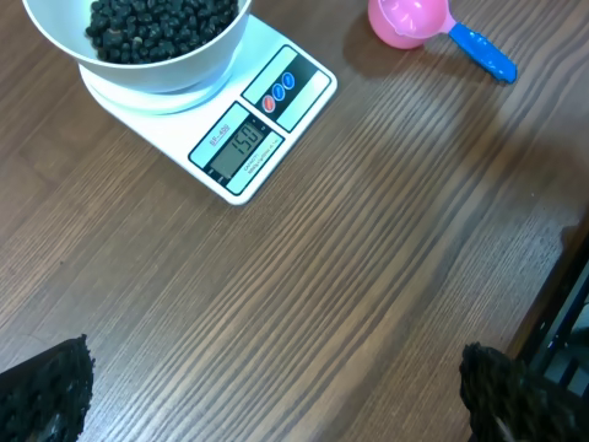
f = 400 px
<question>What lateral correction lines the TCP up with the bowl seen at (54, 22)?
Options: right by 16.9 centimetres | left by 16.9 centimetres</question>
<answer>left by 16.9 centimetres</answer>
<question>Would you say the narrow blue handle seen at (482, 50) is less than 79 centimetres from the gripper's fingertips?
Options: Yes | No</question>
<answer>Yes</answer>
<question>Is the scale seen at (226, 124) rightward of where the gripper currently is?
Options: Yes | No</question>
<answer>No</answer>
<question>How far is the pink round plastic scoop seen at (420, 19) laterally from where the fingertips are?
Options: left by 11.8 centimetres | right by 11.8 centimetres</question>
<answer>right by 11.8 centimetres</answer>
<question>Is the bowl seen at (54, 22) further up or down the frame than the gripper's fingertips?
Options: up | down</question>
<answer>up</answer>
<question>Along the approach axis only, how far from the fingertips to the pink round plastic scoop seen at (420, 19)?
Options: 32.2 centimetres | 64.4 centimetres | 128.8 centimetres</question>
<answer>32.2 centimetres</answer>
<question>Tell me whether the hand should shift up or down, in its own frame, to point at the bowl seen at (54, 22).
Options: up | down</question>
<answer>up</answer>
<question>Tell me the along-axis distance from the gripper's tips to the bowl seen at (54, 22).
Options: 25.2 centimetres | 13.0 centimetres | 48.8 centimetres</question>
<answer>25.2 centimetres</answer>
